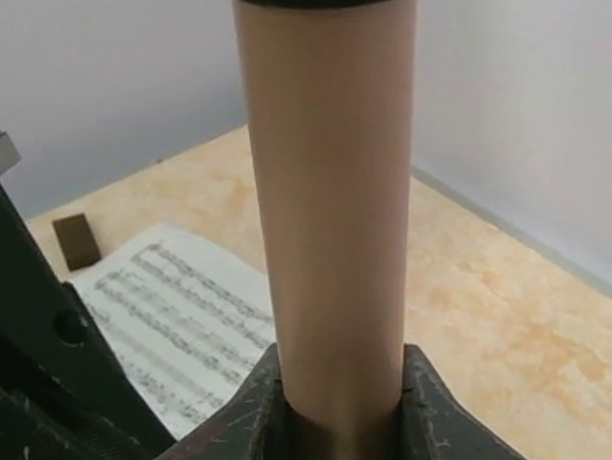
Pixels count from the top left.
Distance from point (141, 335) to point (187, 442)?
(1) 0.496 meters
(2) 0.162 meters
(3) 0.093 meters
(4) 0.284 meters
1
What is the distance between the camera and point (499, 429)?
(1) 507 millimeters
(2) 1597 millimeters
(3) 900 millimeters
1
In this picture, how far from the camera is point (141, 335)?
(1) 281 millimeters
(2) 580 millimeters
2
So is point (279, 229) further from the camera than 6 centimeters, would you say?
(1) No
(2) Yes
2
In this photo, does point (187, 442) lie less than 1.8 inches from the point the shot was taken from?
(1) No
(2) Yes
1
